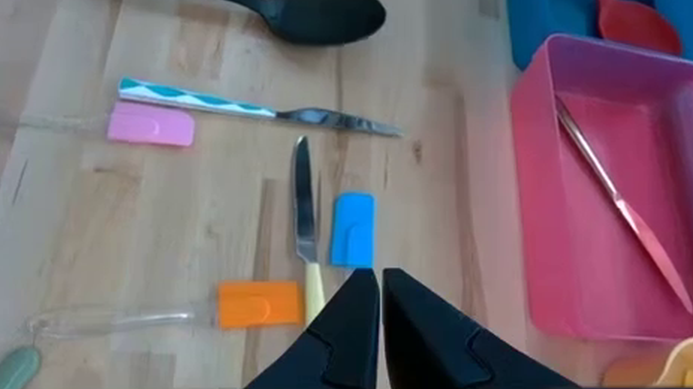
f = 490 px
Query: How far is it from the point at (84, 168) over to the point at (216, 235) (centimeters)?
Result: 10.5
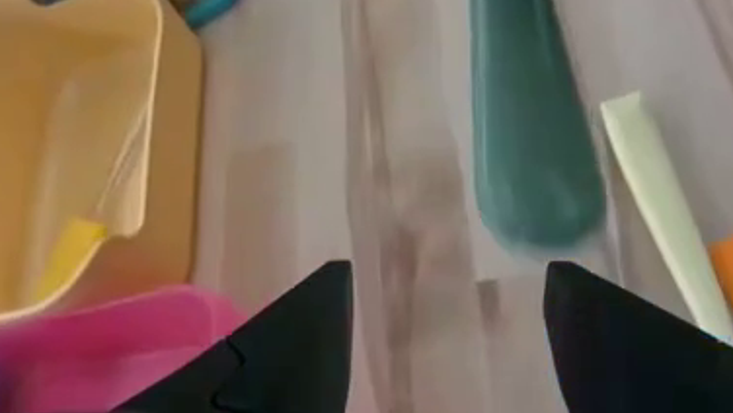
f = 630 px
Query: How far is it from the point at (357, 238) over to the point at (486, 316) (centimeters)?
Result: 7.3
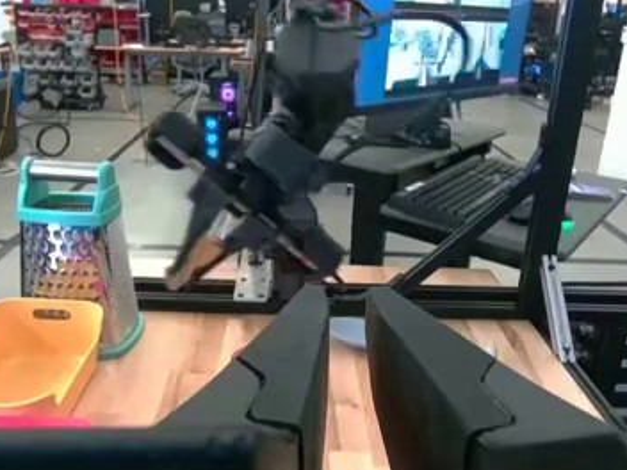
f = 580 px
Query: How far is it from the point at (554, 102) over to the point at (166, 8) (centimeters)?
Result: 381.4
